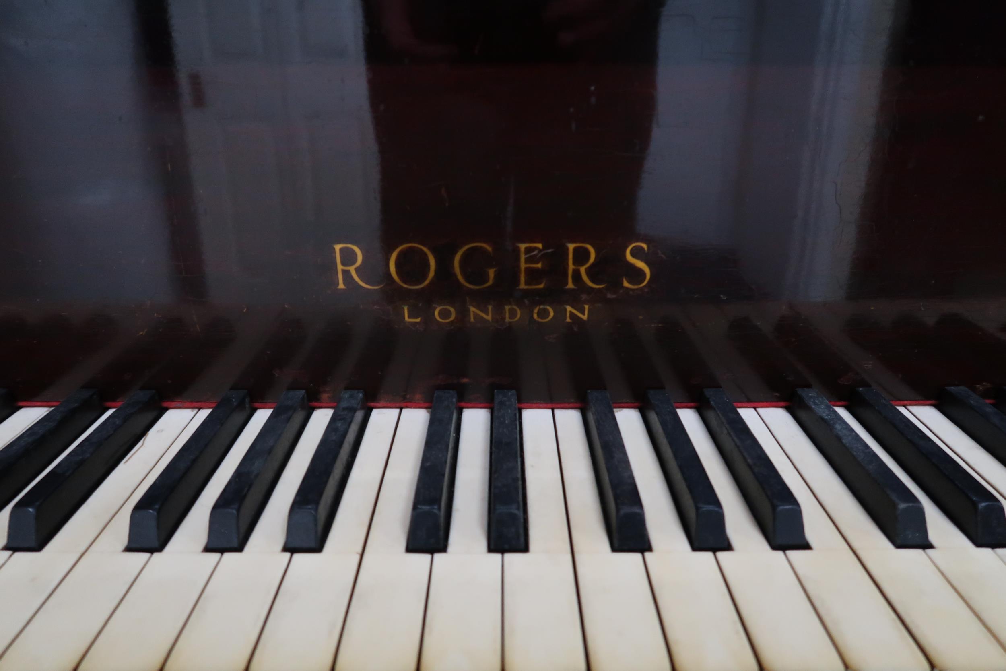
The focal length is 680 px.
(1) In three-dimensional space, how far apart are the white piano key at (119, 484) and the black piano key at (186, 474)? A rough figure will do.
Solution: roughly 3 centimetres
